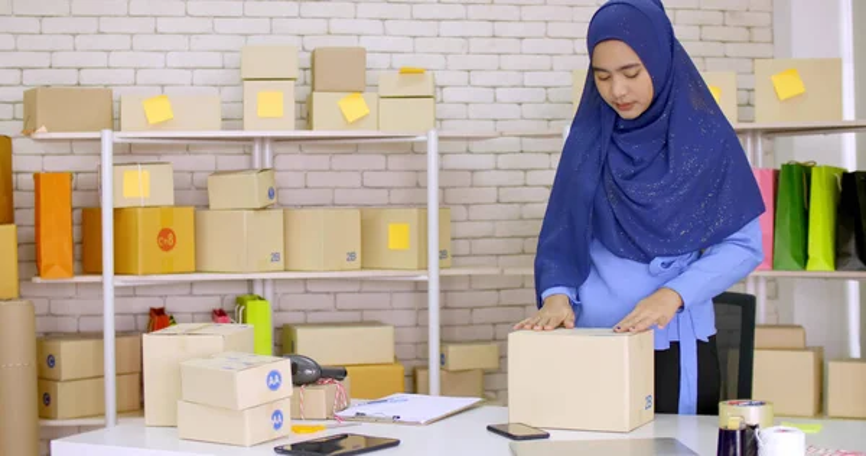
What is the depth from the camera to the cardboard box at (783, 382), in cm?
431.6
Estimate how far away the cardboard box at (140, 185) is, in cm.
435.2
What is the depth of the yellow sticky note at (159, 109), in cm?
438.3
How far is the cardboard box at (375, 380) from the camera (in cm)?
450.8
